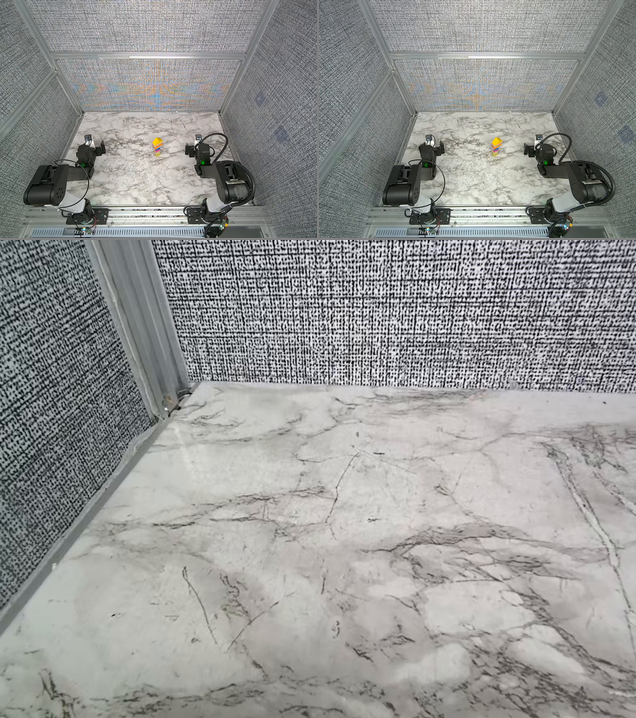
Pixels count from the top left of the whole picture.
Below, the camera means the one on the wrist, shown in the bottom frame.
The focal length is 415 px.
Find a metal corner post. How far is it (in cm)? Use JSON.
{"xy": [128, 276], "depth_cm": 41.0}
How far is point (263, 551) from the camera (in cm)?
27.2
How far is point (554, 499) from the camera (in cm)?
28.9
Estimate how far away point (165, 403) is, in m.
0.478
